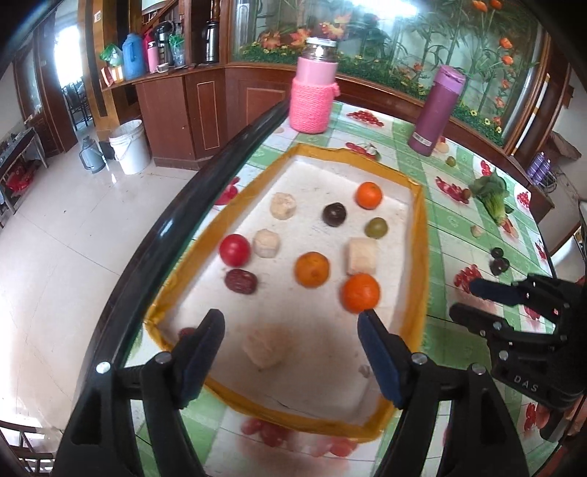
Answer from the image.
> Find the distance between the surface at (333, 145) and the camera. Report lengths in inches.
roughly 14.1 inches
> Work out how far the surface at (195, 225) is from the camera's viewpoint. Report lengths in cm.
roughly 23.0 centimeters
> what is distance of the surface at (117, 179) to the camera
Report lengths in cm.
roughly 135.8 centimeters
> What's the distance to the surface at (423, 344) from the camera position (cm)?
roughly 18.3 centimeters
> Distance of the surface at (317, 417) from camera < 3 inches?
no
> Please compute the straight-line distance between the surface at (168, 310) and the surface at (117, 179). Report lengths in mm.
roughly 1885 millimeters
